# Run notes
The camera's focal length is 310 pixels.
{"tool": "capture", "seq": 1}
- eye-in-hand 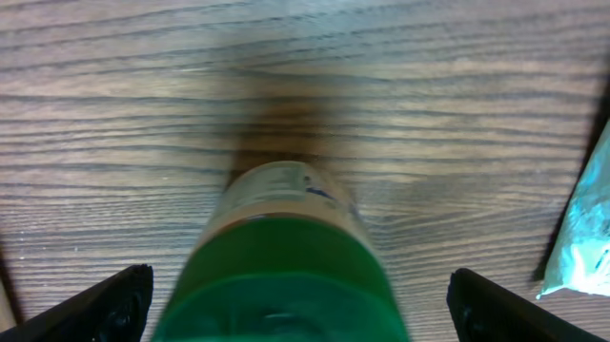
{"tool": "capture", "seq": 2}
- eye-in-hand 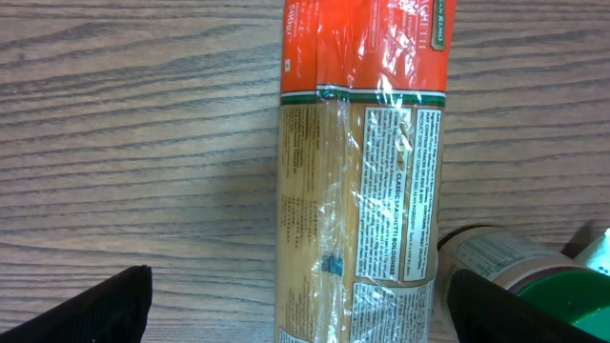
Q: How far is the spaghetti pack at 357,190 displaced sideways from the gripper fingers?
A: Right by 2.4 centimetres.
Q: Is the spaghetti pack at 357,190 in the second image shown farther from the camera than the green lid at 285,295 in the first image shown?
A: Yep.
